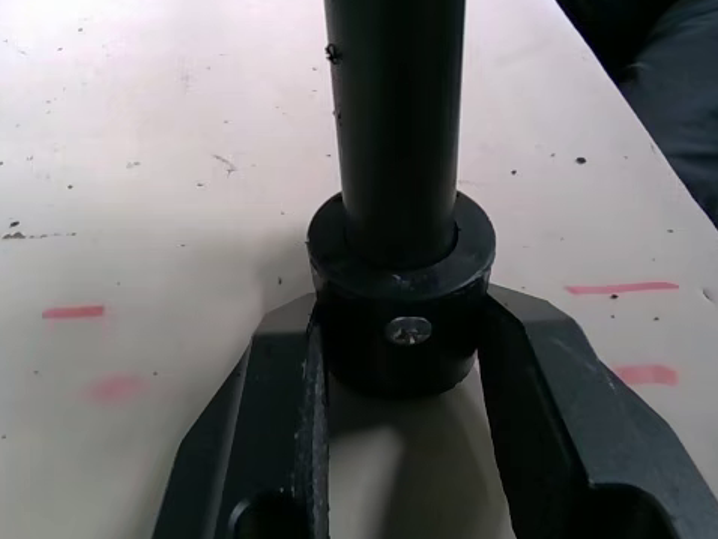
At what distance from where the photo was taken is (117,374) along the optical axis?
10.4cm

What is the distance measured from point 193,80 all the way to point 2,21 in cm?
7.7

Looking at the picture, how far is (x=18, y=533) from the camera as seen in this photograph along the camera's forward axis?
8.6 cm

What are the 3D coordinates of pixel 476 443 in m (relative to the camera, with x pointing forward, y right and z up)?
(0.098, 0.019, -0.028)

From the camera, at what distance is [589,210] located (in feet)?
0.441

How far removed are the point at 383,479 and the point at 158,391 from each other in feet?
0.134

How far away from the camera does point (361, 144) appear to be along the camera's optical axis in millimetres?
73

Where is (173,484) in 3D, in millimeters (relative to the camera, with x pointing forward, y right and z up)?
(62, -20, -23)

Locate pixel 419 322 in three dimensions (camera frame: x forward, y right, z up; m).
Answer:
(0.084, 0.008, -0.007)

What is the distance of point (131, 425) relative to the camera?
0.098 metres

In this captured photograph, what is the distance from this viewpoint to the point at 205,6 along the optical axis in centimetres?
18.9

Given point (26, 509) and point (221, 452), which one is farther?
point (26, 509)

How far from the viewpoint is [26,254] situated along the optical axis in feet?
0.399

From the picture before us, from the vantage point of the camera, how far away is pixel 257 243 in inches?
4.88

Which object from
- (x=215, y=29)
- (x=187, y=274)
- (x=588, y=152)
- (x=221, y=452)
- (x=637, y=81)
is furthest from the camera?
(x=637, y=81)

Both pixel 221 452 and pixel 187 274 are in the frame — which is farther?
pixel 187 274

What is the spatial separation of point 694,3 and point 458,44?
2.054 feet

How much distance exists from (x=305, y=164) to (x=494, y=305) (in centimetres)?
7.1

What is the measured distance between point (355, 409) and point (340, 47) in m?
0.060

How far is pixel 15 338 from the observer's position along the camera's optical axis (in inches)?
4.26

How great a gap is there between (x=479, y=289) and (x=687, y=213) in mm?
76

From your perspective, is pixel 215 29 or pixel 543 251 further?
pixel 215 29

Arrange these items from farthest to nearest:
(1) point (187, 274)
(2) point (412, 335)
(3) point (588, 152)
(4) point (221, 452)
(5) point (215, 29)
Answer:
1. (5) point (215, 29)
2. (3) point (588, 152)
3. (1) point (187, 274)
4. (2) point (412, 335)
5. (4) point (221, 452)
